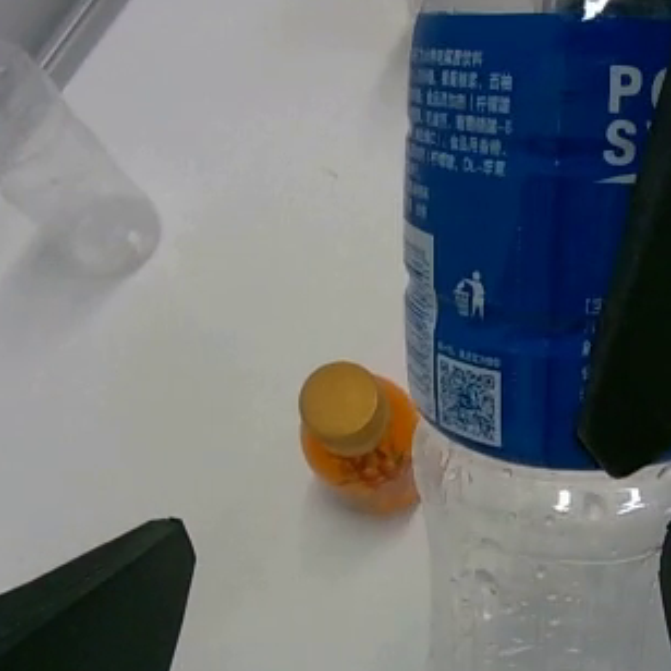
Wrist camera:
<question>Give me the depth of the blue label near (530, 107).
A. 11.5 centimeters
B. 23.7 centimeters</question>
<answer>A</answer>
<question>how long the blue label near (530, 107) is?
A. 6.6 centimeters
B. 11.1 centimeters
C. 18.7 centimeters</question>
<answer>A</answer>
